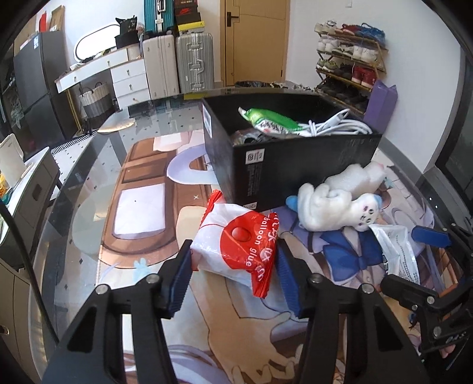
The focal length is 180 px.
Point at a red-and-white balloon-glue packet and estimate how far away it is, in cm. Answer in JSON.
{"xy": [236, 245], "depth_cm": 10.5}
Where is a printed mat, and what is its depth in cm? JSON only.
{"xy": [141, 206], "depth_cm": 16.9}
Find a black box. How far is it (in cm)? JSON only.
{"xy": [295, 165], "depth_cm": 13.5}
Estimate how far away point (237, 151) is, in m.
0.11
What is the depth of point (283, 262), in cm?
9.6
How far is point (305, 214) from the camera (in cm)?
13.5
